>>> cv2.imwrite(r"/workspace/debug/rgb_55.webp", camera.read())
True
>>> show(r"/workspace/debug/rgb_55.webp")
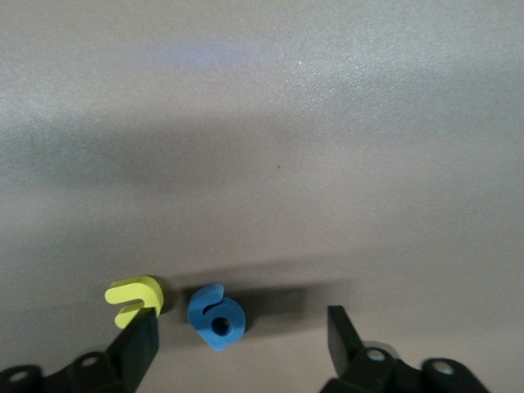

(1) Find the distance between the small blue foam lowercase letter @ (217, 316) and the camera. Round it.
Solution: 6 inches.
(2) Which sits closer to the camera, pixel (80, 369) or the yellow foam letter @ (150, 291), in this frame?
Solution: Pixel (80, 369).
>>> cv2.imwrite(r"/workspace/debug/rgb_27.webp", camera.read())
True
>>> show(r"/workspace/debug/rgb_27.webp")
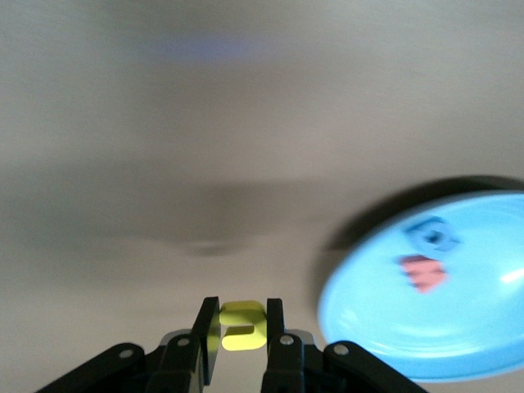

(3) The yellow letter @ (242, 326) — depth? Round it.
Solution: 6 inches.
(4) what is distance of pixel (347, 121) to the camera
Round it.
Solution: 7 inches.
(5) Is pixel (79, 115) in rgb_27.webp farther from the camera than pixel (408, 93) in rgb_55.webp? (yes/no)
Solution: Yes.
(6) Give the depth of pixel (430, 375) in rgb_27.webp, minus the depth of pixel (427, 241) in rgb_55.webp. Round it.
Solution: 4 inches.
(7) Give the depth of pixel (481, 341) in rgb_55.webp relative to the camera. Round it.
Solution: 7 inches.
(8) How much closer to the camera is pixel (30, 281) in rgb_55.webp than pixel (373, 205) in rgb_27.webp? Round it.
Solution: 2 inches.
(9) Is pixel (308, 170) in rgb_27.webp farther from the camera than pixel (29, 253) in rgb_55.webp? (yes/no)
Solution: Yes.
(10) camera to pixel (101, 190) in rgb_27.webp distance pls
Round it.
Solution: 8 inches.
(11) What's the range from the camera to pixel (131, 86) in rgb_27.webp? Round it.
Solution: 7 inches.
